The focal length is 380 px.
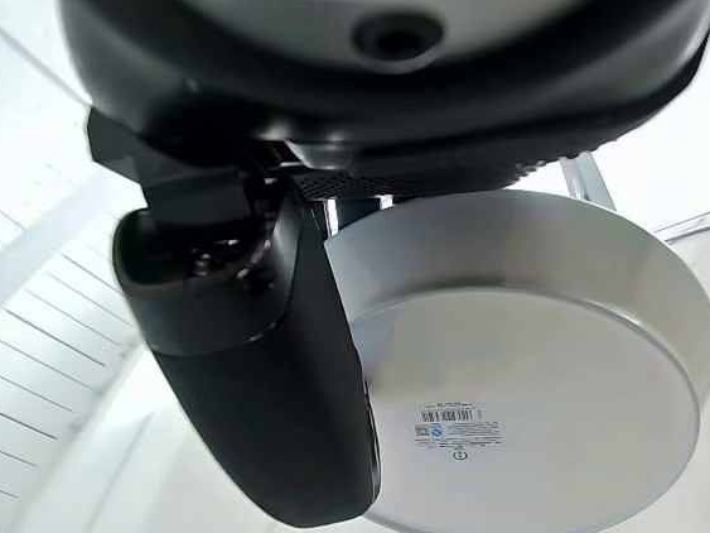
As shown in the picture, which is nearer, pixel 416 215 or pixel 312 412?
pixel 312 412

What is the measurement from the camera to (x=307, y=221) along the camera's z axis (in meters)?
0.07

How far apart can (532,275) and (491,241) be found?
0.01 m

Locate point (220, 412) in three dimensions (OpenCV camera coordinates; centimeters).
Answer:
(-2.2, 2.4, 6.1)

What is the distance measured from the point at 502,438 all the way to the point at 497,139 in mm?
110

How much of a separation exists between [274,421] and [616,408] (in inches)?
4.41

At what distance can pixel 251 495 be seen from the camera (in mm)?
71

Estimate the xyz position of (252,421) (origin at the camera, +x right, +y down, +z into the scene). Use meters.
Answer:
(-0.017, 0.026, 0.062)

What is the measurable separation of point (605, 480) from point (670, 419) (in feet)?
0.11

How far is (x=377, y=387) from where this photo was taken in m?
0.12

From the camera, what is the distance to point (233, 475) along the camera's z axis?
0.224 ft

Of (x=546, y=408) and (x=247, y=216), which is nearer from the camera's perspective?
(x=247, y=216)

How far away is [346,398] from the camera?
0.232 ft

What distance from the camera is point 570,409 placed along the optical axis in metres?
0.12

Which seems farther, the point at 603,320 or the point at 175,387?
the point at 603,320

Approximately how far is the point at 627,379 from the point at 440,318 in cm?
6.2

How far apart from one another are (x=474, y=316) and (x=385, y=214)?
3.9 centimetres

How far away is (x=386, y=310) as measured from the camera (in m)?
0.10

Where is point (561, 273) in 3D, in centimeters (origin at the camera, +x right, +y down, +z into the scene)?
(5.6, 0.2, 10.3)

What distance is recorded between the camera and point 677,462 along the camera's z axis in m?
0.12

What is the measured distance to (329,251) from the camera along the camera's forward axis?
113 millimetres
